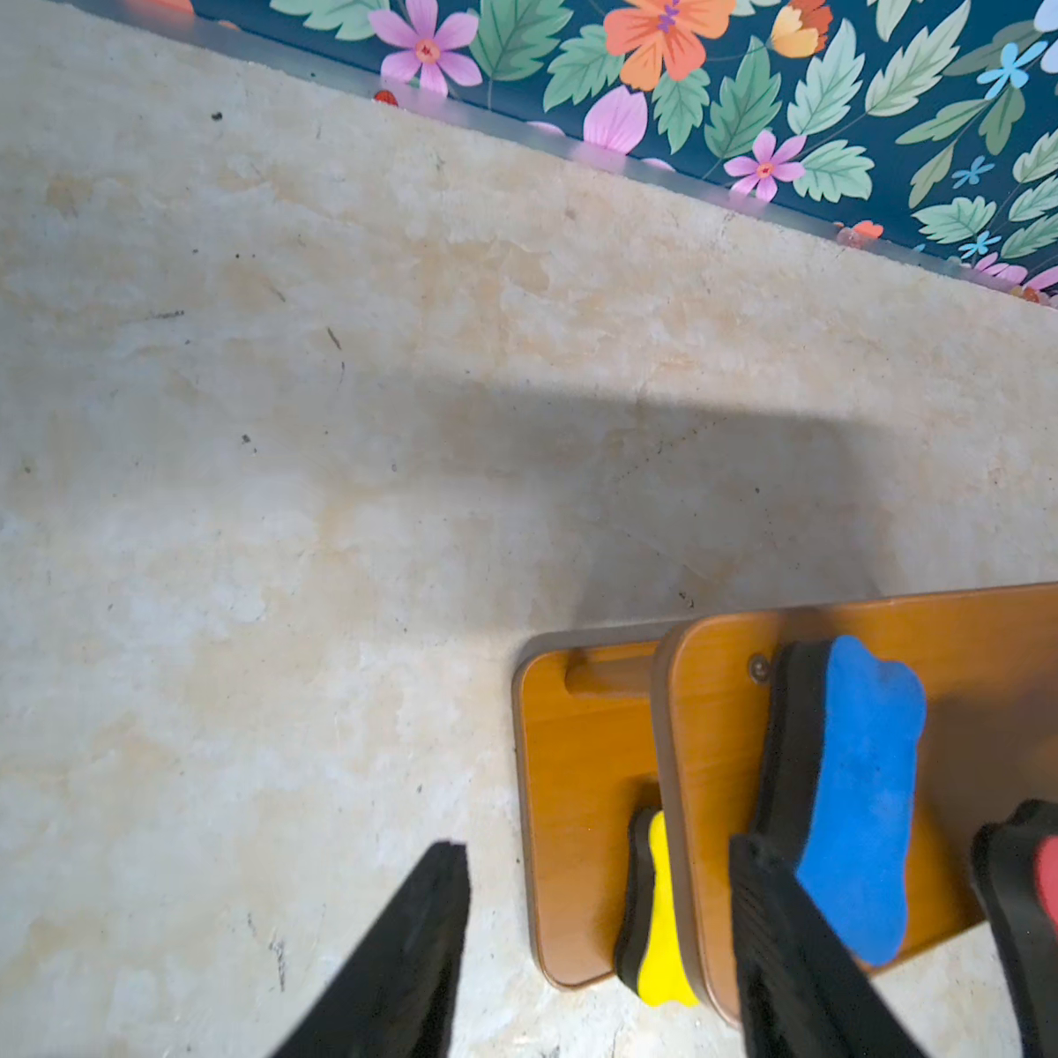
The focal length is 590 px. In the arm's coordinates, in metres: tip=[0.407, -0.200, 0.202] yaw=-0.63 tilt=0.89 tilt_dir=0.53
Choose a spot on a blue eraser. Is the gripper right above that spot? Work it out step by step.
Blue eraser: at (854, 778)
Spot straight below the gripper: (418, 791)
Error right in the image ≈ 0.080 m
Error up in the image ≈ 0.010 m
Image right, in the arm's axes = (cos(yaw), sin(yaw)) = (cos(-0.63), sin(-0.63)) = (0.808, -0.589)
Image up, in the arm's axes = (-sin(yaw), cos(yaw)) = (0.589, 0.808)
Move = error right * image right + error up * image up = 0.080 * (0.808, -0.589) + 0.010 * (0.589, 0.808) = (0.071, -0.039) m
Goal = tip + move = (0.407, -0.200) + (0.071, -0.039) = (0.478, -0.239) m
Length of the move = sqrt(0.071^2 + (-0.039)^2) = 0.081 m
Lined up (within 0.02 m)? 0.081 >= 0.02, so no
